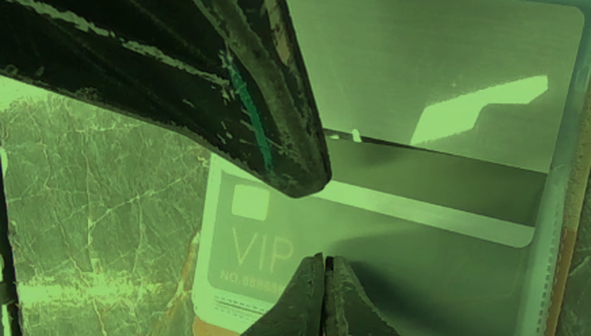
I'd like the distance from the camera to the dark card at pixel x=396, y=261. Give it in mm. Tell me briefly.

That's 145mm.

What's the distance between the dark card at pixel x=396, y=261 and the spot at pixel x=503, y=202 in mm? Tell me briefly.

Straight line: 30mm.

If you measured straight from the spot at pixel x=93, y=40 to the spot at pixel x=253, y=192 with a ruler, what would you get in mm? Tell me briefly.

approx 70mm

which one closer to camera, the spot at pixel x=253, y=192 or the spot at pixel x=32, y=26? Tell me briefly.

I'd say the spot at pixel x=32, y=26.

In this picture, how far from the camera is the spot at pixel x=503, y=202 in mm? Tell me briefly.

Roughly 135mm.

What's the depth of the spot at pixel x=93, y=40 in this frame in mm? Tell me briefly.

I'd say 104mm.

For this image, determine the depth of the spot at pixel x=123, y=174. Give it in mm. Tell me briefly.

204mm.

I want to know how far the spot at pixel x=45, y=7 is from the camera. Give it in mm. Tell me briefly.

Looks like 87mm.

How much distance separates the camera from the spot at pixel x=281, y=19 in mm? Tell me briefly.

Estimated at 89mm.

